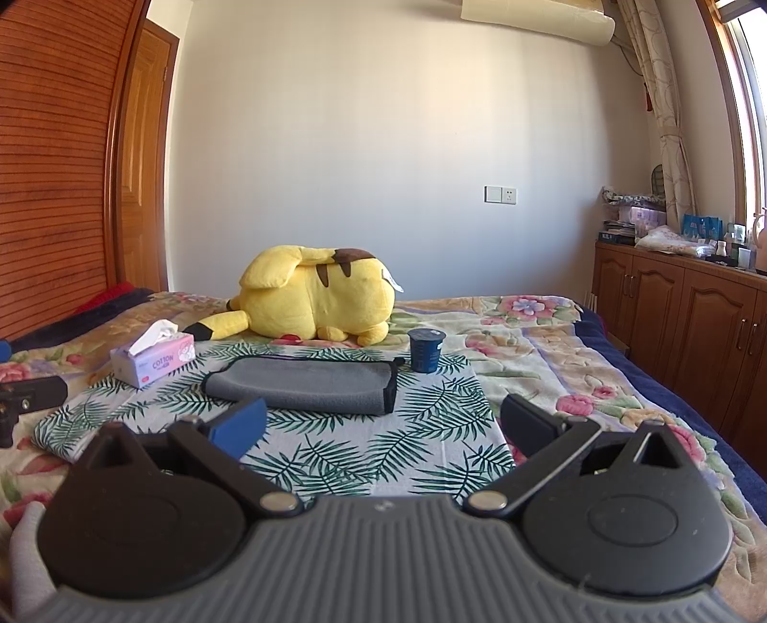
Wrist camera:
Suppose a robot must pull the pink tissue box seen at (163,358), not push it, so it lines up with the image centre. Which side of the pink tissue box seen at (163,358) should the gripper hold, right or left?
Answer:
right
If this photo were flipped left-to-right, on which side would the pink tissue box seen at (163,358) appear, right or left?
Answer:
right
